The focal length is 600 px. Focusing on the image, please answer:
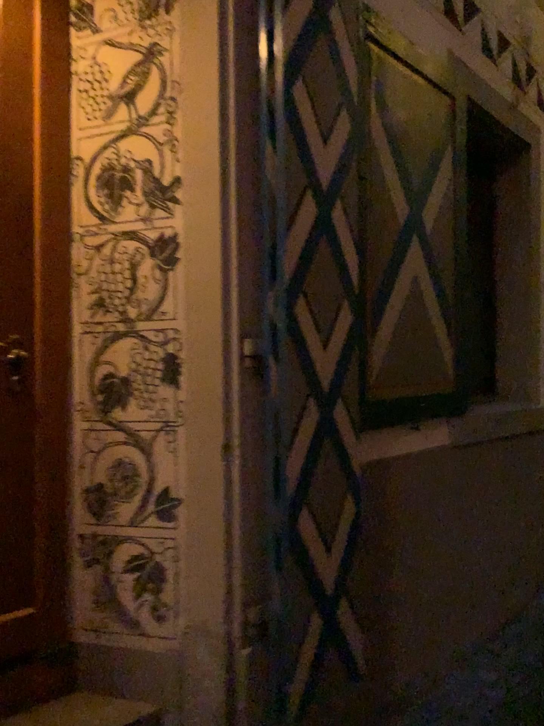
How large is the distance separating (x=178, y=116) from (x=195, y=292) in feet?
1.75

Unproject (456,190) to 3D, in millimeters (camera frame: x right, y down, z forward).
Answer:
(843, -750, 2730)

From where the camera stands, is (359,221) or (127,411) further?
(359,221)

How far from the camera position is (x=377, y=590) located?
218 centimetres

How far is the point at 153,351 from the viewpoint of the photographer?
5.97 feet

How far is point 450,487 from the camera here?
2643 millimetres

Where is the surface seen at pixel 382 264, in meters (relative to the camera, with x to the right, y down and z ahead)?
(0.41, -0.34, 2.21)

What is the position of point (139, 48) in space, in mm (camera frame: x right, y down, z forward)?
(-407, -946, 1853)

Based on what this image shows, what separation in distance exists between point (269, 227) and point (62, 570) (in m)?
1.23

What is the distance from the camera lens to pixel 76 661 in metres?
1.87

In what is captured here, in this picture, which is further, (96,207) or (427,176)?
(427,176)

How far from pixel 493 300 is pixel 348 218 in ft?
6.73

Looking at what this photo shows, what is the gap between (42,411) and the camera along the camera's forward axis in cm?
185

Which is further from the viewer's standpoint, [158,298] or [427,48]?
[427,48]

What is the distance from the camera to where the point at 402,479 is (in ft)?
7.65

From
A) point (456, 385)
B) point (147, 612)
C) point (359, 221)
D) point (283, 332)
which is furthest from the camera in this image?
point (456, 385)

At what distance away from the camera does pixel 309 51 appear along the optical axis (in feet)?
5.74

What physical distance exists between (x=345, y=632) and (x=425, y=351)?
112 cm

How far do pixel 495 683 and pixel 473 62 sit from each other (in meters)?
2.83

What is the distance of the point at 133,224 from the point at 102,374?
1.56 ft

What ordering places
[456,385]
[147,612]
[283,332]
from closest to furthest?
1. [283,332]
2. [147,612]
3. [456,385]

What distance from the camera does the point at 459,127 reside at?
2.80 m

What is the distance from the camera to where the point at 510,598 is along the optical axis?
315cm
